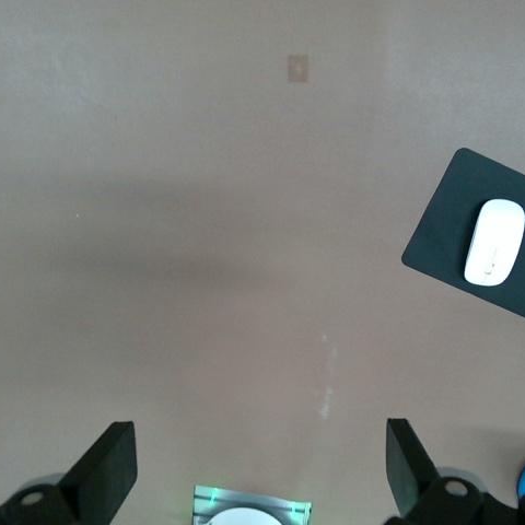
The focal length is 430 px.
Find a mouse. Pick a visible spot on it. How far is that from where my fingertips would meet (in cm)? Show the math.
Where the fingertips would meet: at (263, 427), depth ≈ 16.4 cm
Mouse: at (493, 241), depth ≈ 52.2 cm
Ahead = object depth − fingertip depth = 52.2 − 16.4 = 35.8 cm
Right of the fingertips ≈ 26.2 cm
Down from the fingertips ≈ -9.4 cm
Straight-line distance = √(ahead² + right² + down²) = √(35.8² + 26.2² + (-9.4)²) = 45.3 cm
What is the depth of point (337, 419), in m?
0.638
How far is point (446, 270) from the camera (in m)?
0.561
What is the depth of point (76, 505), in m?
0.111
